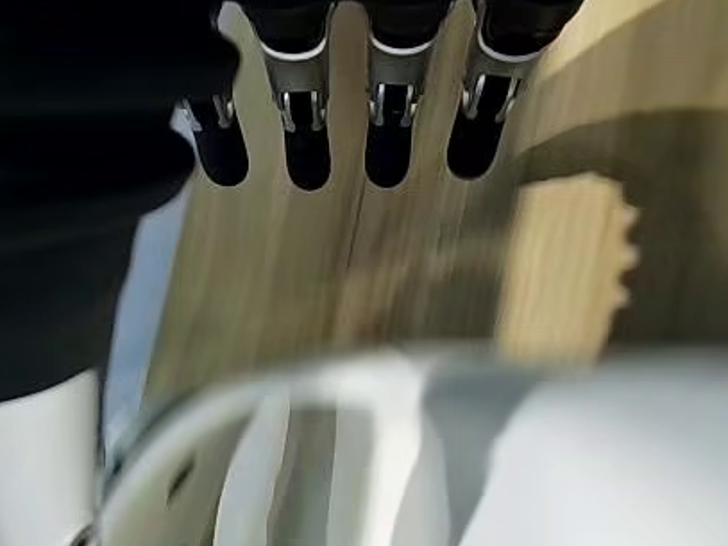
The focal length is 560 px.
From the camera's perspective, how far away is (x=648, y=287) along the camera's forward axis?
0.159 meters

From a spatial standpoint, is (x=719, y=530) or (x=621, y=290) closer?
(x=719, y=530)

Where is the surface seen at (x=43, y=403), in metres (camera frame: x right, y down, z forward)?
(-0.037, 0.015, 0.064)

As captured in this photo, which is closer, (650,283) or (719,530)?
(719,530)

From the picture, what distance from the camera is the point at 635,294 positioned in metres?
0.161

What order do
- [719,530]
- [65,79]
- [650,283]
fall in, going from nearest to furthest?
1. [65,79]
2. [719,530]
3. [650,283]

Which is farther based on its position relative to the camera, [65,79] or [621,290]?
[621,290]

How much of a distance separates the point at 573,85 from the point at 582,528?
12.9 cm

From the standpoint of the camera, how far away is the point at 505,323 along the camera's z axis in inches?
7.34

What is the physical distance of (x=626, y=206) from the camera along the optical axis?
165 millimetres

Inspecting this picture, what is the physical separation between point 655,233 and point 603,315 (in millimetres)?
27

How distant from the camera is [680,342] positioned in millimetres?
153

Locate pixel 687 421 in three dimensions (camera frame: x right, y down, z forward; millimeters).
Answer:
(61, 28, 109)

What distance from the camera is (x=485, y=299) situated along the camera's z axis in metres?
0.192

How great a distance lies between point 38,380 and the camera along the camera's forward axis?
0.063m

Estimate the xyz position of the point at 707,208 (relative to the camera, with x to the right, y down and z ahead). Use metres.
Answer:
(0.091, -0.017, 0.152)

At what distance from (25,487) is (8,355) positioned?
18 millimetres

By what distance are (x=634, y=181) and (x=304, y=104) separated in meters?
0.096

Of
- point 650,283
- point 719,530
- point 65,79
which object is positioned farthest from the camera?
point 650,283

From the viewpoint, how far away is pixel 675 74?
0.523 ft

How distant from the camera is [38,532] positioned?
0.230 feet

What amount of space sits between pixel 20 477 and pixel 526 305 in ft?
0.488

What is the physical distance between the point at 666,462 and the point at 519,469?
0.028m
